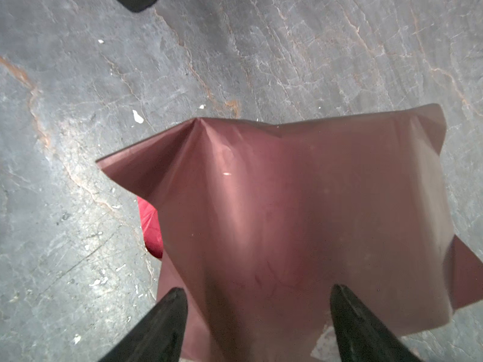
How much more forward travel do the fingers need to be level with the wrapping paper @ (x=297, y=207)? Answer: The wrapping paper @ (x=297, y=207) is 3.0 centimeters ahead.
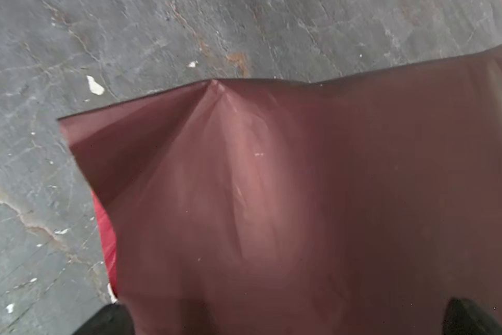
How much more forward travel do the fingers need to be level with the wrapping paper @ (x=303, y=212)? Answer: The wrapping paper @ (x=303, y=212) is 4.1 centimeters ahead.
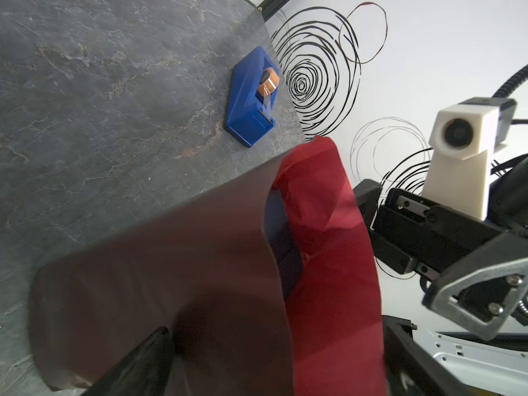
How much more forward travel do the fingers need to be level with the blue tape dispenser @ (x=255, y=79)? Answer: The blue tape dispenser @ (x=255, y=79) is 35.9 centimeters ahead.
